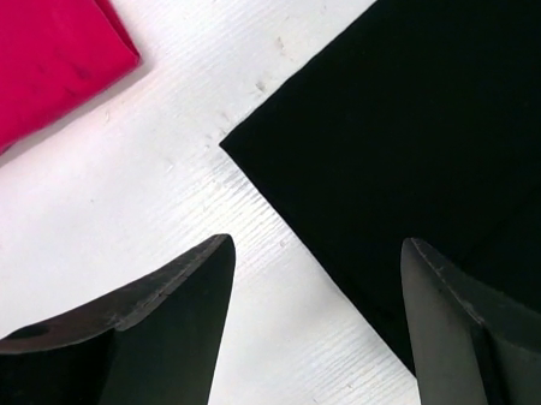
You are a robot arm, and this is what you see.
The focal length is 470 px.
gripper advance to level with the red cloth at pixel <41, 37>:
6.3 in
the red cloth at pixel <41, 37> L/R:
left
